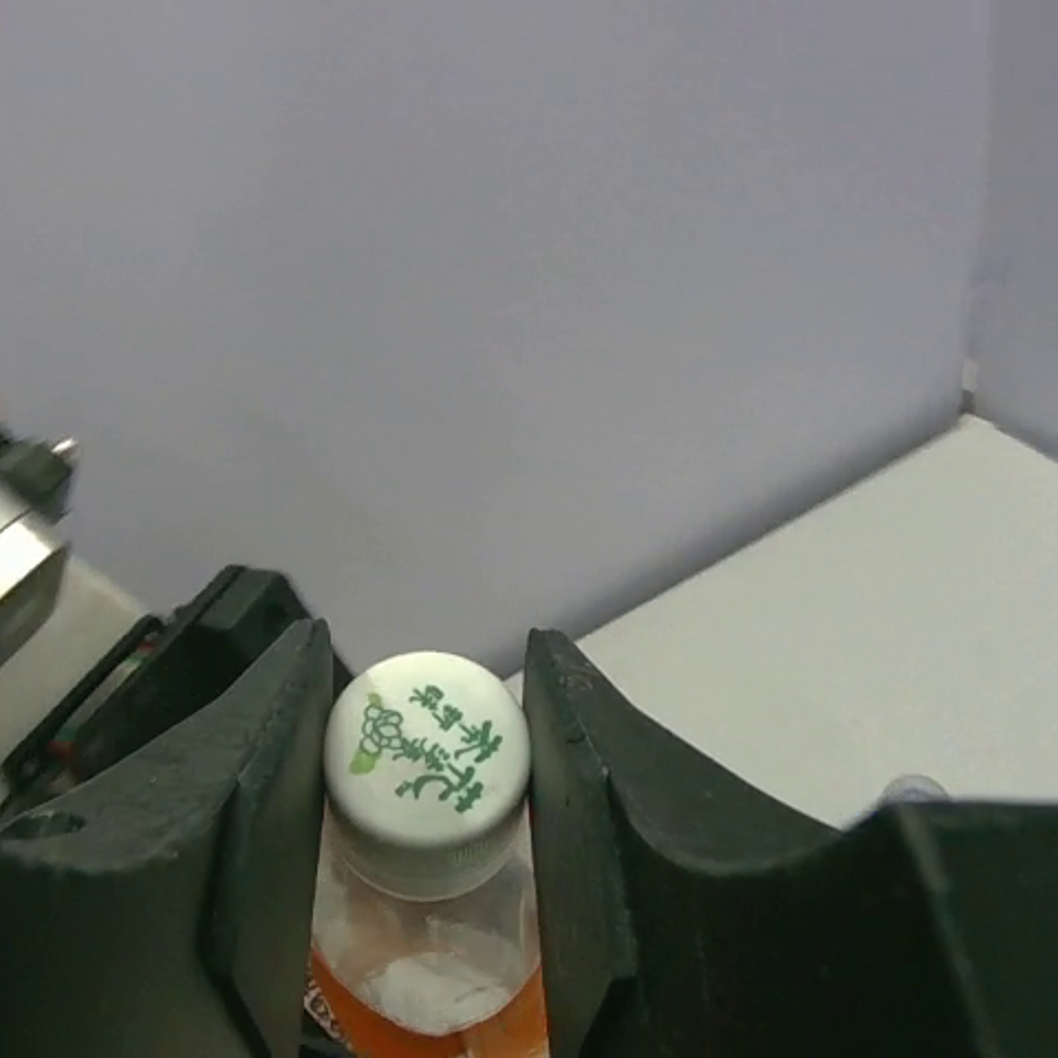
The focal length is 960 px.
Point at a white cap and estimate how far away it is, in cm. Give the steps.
Pixel: (424, 732)
Endpoints: (427, 653), (427, 898)
Size in the image = 898 - 653 = 245 px
Real size ≈ 3.4 cm
Depth = focal length × real size / size in the image = 960 × 3.4 / 245 = 13.3 cm
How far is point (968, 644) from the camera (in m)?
0.71
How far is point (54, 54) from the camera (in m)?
0.45
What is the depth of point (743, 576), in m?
0.82
